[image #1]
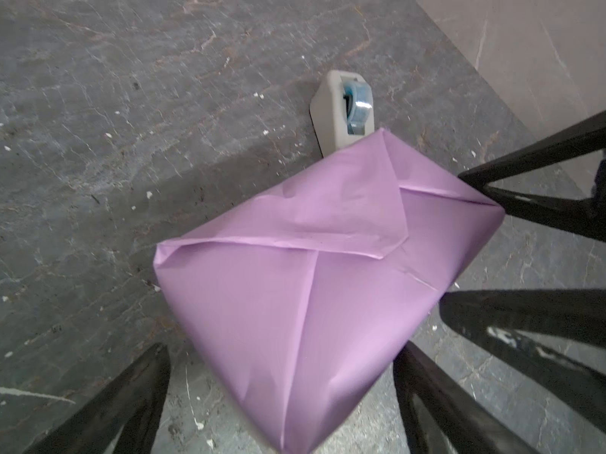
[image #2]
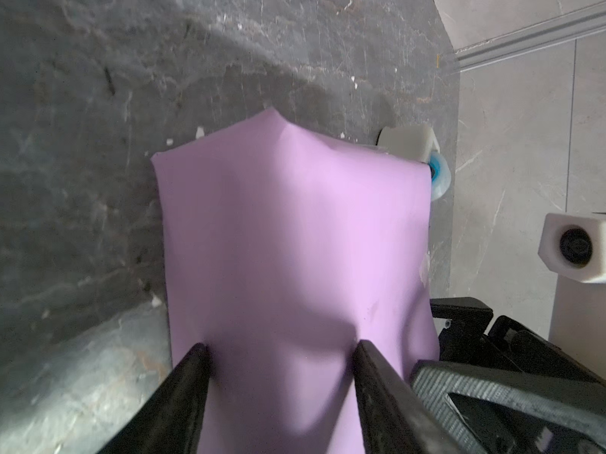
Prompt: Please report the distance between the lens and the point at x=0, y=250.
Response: ~7.3 cm.

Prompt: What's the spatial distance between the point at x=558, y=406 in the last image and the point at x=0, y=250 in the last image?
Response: ~20.8 cm.

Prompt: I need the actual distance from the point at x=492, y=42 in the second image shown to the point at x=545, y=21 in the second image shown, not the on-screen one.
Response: ~8.0 cm.

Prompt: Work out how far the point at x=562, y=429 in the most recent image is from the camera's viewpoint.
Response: ~12.0 cm.

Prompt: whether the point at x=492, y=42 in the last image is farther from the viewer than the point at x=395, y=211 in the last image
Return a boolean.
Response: True

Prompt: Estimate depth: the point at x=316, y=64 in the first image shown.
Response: ~35.7 cm.

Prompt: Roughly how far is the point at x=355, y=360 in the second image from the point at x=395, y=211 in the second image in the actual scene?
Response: ~6.6 cm.

